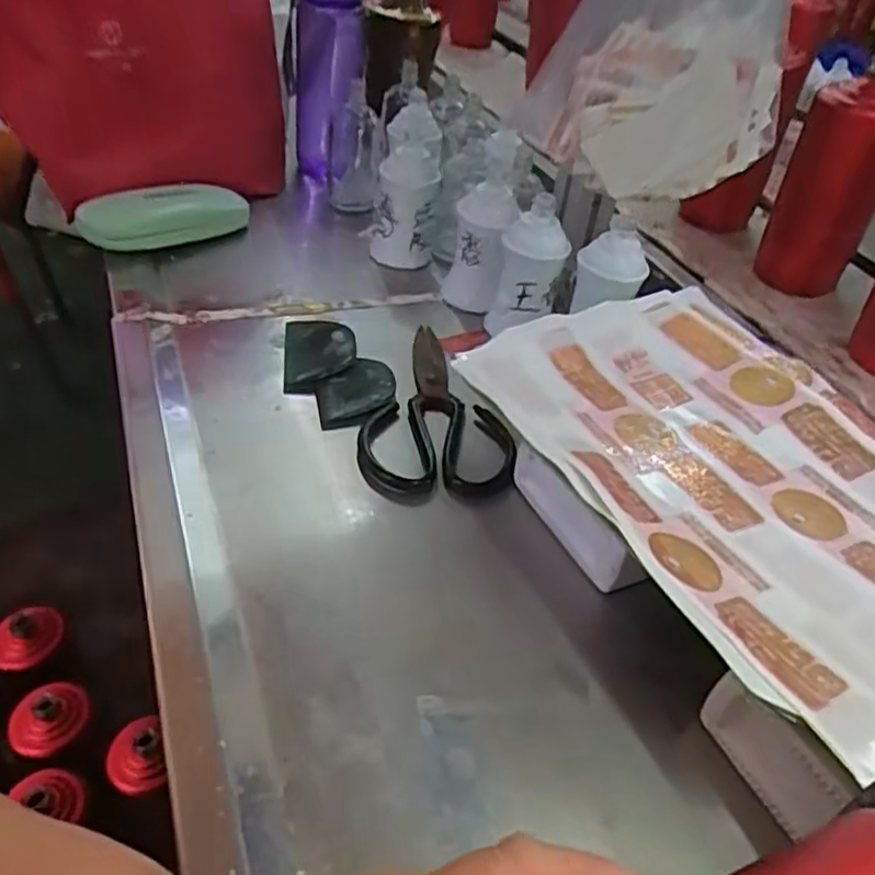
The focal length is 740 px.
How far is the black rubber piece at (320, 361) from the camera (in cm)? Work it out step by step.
Edge pixels: (311, 320), (311, 393)
Physical span across the view ≈ 5.5 cm
Span in the image = 393 - 320 = 73 px
Distance = focal length * physical span / span in the image = 740 * 5.5 / 73 = 55.8 cm
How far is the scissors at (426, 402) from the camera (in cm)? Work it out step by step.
Edge pixels: (423, 325), (423, 497)
Physical span across the view ≈ 12.8 cm
Span in the image = 497 - 325 = 172 px
Distance = focal length * physical span / span in the image = 740 * 12.8 / 172 = 55.1 cm
